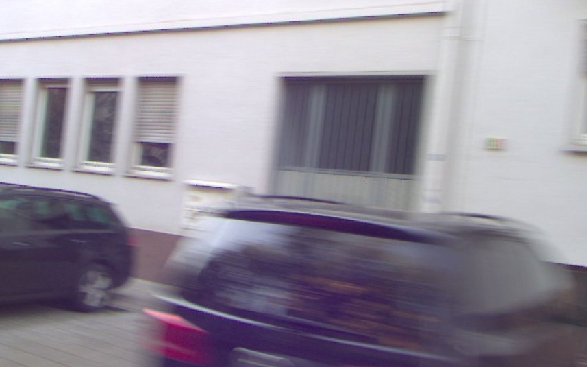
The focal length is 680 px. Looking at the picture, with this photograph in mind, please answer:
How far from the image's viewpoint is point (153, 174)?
11.9 metres

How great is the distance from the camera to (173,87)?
1178 centimetres

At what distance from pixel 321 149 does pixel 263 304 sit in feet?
29.6

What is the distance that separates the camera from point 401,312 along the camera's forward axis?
294cm

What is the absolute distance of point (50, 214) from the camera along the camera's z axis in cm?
794

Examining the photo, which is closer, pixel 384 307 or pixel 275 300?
pixel 384 307

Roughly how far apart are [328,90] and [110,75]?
13.2 ft

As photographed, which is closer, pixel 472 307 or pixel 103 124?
pixel 472 307

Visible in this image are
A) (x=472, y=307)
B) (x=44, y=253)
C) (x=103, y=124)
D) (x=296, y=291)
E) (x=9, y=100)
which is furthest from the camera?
(x=103, y=124)

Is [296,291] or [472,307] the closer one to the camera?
[472,307]

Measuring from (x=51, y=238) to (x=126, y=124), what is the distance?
4.67 meters

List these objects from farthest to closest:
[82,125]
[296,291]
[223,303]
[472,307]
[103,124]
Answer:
[103,124]
[82,125]
[296,291]
[223,303]
[472,307]

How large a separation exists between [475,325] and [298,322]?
2.64 feet

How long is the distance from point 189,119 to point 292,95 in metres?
1.77

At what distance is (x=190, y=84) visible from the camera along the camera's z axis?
11.4 m

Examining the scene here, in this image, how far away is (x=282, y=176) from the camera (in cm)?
1061

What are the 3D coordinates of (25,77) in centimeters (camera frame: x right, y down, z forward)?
(-547, -207, 1346)

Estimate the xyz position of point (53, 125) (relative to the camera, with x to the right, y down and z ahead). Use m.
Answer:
(-6.47, -1.52, 17.79)

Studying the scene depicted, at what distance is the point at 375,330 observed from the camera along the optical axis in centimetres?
322

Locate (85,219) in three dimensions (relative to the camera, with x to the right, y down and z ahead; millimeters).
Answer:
(-2632, 432, 8311)

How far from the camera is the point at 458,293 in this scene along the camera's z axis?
8.84 ft

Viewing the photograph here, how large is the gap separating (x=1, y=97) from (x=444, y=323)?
44.0 feet

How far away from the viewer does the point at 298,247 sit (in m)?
3.85
